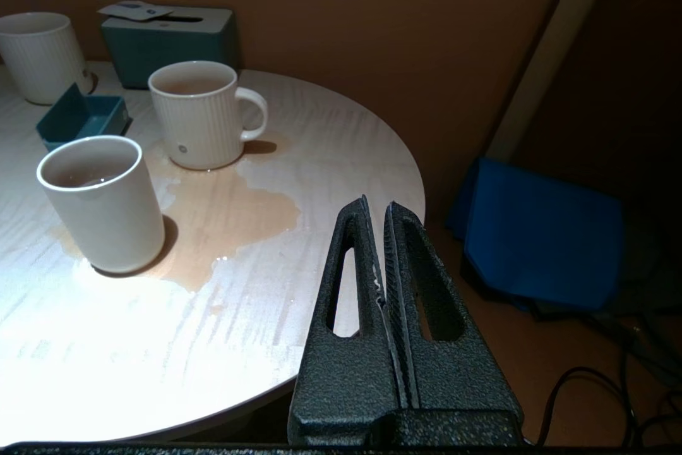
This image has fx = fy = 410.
The cup located at (197, 95) measures 112 millimetres across.
